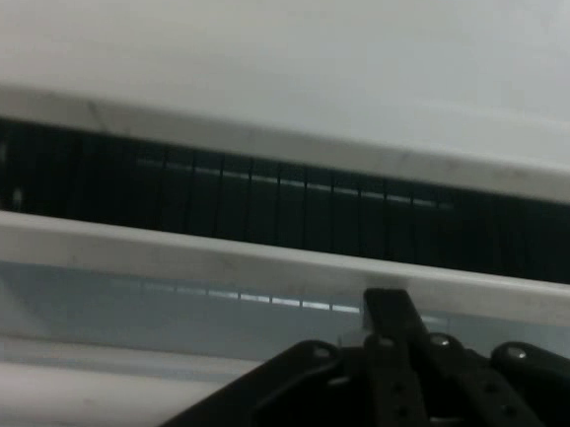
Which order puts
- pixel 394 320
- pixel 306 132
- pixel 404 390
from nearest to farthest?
1. pixel 404 390
2. pixel 394 320
3. pixel 306 132

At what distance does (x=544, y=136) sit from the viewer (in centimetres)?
20.5

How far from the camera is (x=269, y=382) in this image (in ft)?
0.391

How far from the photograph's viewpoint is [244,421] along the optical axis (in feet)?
0.347

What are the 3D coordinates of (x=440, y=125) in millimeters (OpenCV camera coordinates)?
(52, -29, 198)

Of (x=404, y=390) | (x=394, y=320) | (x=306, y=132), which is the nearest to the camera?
(x=404, y=390)

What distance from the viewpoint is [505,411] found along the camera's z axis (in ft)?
0.348

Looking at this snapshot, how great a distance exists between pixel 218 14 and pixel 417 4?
0.077 metres

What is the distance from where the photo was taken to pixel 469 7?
23.2cm

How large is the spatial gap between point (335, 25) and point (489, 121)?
0.063 m

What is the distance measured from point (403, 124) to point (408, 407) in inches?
4.37

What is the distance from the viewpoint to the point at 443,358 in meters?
0.130

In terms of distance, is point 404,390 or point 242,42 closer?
point 404,390

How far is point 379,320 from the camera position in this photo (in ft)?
0.495

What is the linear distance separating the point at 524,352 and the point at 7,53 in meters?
0.163

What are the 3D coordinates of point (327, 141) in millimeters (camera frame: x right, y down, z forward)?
(14, -23, 189)

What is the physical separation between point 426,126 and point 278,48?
0.184 feet

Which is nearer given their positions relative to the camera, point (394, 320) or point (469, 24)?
point (394, 320)

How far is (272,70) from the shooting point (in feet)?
0.644

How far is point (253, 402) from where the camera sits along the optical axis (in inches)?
4.41

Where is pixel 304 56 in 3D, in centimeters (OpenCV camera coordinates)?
(0.7, -5.3, 20.2)

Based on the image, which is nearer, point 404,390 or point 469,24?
point 404,390

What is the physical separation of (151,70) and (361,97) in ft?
0.223
